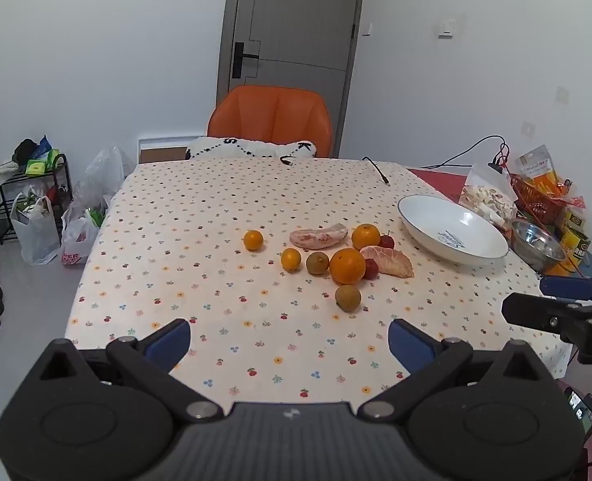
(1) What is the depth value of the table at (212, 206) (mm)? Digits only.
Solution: 476
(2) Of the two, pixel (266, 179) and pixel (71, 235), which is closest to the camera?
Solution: pixel (266, 179)
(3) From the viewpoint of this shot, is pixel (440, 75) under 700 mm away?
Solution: no
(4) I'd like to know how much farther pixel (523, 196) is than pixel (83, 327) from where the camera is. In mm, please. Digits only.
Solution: 531
